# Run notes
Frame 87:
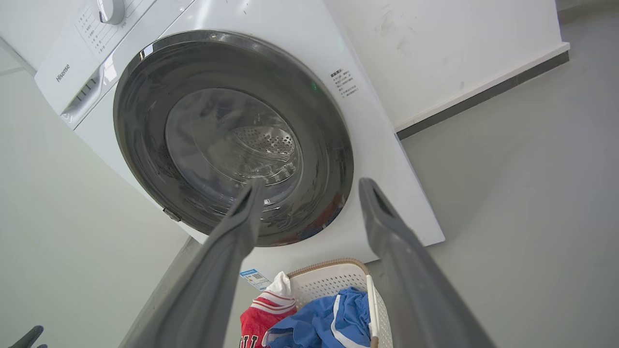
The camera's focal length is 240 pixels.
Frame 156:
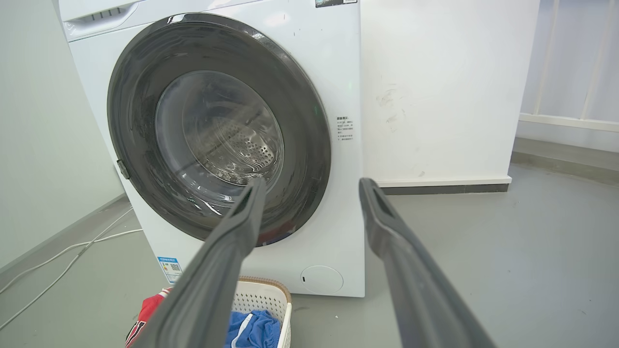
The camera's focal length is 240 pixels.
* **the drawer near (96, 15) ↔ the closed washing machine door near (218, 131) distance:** 12.5 inches.
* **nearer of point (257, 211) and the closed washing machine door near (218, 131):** Point (257, 211).
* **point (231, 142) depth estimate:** 22.2 inches.
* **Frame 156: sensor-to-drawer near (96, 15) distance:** 17.7 inches.
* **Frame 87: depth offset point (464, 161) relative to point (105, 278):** -9.6 inches.
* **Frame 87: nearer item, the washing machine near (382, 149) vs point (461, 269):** The washing machine near (382, 149).
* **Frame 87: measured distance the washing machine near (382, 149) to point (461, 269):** 14.2 inches.
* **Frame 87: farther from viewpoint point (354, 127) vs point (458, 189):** Point (458, 189).
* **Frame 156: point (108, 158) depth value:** 49.8 inches.
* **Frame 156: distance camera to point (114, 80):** 18.3 inches.
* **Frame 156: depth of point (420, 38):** 34.5 inches.
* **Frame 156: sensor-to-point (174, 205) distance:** 22.5 inches.
